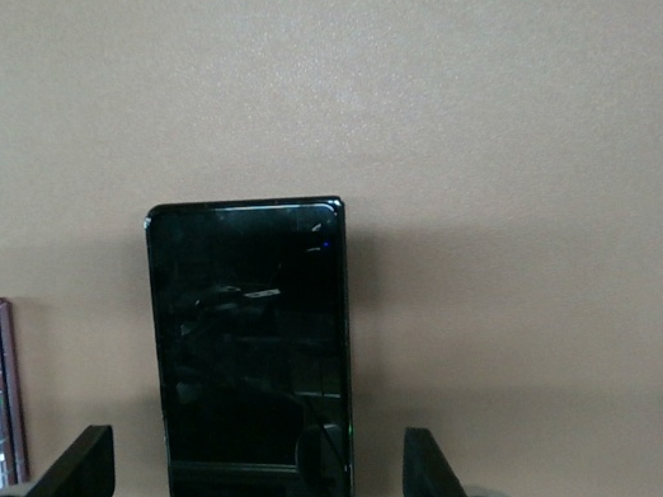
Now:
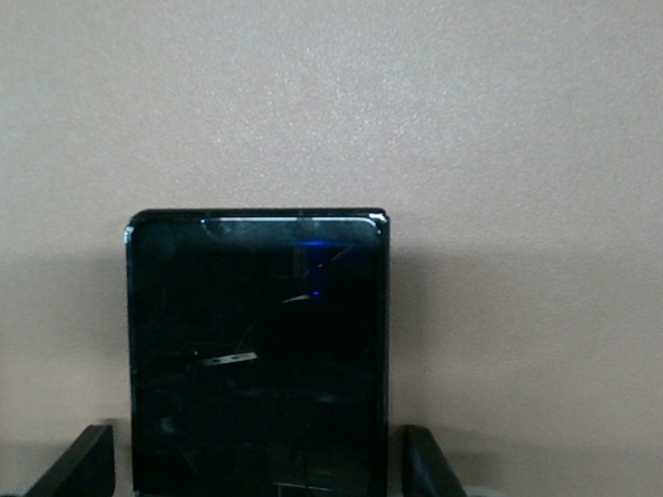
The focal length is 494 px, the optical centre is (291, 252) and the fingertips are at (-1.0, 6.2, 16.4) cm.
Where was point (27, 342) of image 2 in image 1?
[74, 310]
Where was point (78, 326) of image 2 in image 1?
[112, 296]
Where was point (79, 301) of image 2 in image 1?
[112, 277]
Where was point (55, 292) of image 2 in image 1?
[93, 271]
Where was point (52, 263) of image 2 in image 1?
[89, 249]
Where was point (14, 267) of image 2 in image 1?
[60, 253]
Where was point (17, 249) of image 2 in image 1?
[61, 239]
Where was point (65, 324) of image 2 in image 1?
[103, 295]
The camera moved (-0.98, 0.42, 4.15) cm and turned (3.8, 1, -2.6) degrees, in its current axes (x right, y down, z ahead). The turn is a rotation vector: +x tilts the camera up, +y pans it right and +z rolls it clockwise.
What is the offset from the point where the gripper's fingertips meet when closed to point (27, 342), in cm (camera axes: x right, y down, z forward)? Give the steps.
Match in image 1: (74, 310)
Lens distortion: small
Corrected for the turn = (74, 310) rotated by (-3.8, -1, 2.6) degrees = (58, 334)
Shift in x = 58 − 27 = 31 px
Pixels from centre = 58 − 291 = -233 px
Depth = (focal length × move right − pixels from centre × move ahead) / shift = (494 × (-0.98) − (-233) × 4.15) / 31 = (-484.12 − (-966.95)) / 31 = 482.83 / 31 = 15.6 cm
Right of the camera = (x − centre x) × depth / focal length = (27 − 291) × 15.6 / 494 = -8.3 cm
Down from the camera = (y − centre y) × depth / focal length = (342 − 252) × 15.6 / 494 = 2.8 cm
From the fingertips = (right, down, depth) − fingertips = (-8.3, 2.8, 15.6) − (-1.0, 6.2, 16.4) = (-7.3, -3.4, -0.8) cm
If I closed now, would that point be between the fingertips? no
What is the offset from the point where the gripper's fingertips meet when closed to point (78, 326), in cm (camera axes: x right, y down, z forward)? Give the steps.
Match in image 1: (112, 296)
Lens distortion: small, but the shift is too small to rely on once the turn is undone
Estimated depth ≈ 14.6 cm
Right of the camera = (x − centre x) × depth / focal length = (78 − 291) × 14.6 / 494 = -6.3 cm
Down from the camera = (y − centre y) × depth / focal length = (326 − 252) × 14.6 / 494 = 2.2 cm
From the fingertips = (right, down, depth) − fingertips = (-6.3, 2.2, 14.6) − (-1.0, 6.2, 16.4) = (-5.3, -4.0, -1.8) cm
If I closed now, would that point be between the fingertips? no
